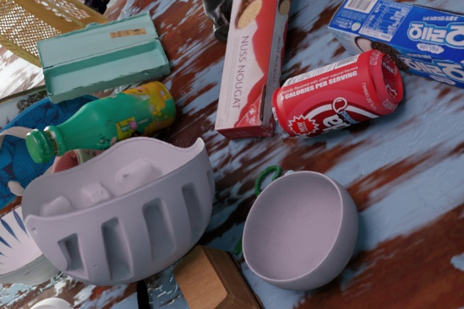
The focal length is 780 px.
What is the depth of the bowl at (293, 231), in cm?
85.5
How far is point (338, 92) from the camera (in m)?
0.866
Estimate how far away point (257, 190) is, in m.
0.935
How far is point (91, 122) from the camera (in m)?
1.028
